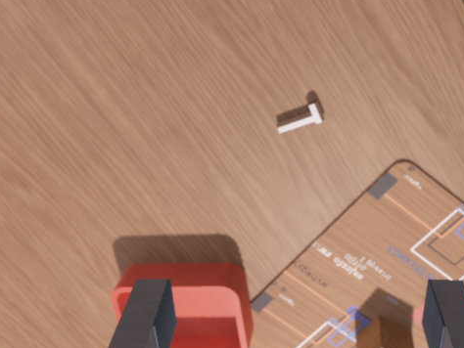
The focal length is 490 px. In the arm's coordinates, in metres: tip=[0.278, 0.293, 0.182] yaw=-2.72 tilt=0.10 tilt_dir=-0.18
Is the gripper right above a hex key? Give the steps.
Hex key: pixel (303, 118)
Going straight down, the gripper lands at: (324, 73)
Offset right in the picture ~ -0.016 m
Offset up in the picture ~ -0.035 m
Picture right, in the arm's axes = (cos(yaw), sin(yaw)) = (cos(-2.72), sin(-2.72)) = (-0.912, -0.409)
Picture up, in the arm's axes = (-sin(yaw), cos(yaw)) = (0.409, -0.912)
Move = offset right * picture right + offset up * picture up = -0.016 * (-0.912, -0.409) + (-0.035) * (0.409, -0.912) = (0.000, 0.038) m
Target = tip + move = (0.278, 0.293) + (0.000, 0.038) = (0.278, 0.331) m
Length of the move = sqrt(0.000**2 + 0.038**2) = 0.038 m
Lined up (within 0.02 m)? 0.038 >= 0.02, so no
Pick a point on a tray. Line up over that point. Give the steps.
Tray: pixel (200, 312)
Going straight down, the gripper lands at: (324, 73)
Offset right in the picture ~ -0.114 m
Offset up in the picture ~ -0.237 m
Picture right, in the arm's axes = (cos(yaw), sin(yaw)) = (cos(-2.72), sin(-2.72)) = (-0.912, -0.409)
Picture up, in the arm's axes = (-sin(yaw), cos(yaw)) = (0.409, -0.912)
Move = offset right * picture right + offset up * picture up = -0.114 * (-0.912, -0.409) + (-0.237) * (0.409, -0.912) = (0.007, 0.263) m
Target = tip + move = (0.278, 0.293) + (0.007, 0.263) = (0.285, 0.556) m
Length of the move = sqrt(0.007**2 + 0.263**2) = 0.263 m
Lined up already (within 0.02 m)? 0.263 >= 0.02, so no
